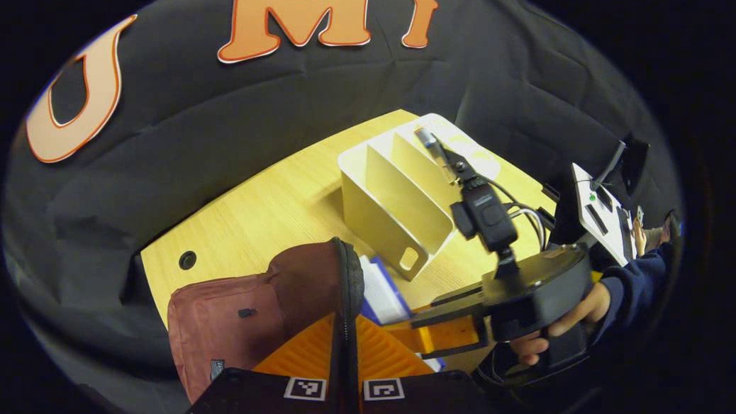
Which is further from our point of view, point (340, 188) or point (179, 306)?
point (340, 188)

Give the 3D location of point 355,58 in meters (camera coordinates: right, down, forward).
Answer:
(-0.016, -0.453, 0.484)

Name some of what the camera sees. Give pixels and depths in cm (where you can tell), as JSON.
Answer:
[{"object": "cream bookshelf", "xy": [393, 201], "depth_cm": 47.7}, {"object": "book", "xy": [383, 290]}, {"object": "wooden table", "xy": [269, 212], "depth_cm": 52.8}, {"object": "schoolbag", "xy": [227, 318], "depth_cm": 27.2}]

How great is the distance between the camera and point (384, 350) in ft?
0.29

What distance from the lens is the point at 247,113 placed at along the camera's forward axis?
0.41 metres

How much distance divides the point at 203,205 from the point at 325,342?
610 mm

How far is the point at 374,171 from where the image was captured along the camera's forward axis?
1.526 feet

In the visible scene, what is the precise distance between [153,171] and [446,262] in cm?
68.1

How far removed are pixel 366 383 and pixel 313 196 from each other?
0.54 metres

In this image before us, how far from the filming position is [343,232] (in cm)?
50.9

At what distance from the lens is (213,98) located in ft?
1.03

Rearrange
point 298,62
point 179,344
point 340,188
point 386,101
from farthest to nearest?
point 386,101
point 340,188
point 298,62
point 179,344

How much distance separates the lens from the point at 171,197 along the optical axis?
389mm

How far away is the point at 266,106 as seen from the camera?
0.43m

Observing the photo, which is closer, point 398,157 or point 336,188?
point 398,157

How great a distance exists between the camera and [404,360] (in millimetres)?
80

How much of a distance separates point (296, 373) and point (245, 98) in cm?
50.7

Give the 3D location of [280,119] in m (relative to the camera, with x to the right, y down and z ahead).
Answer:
(-0.211, -0.256, 0.501)
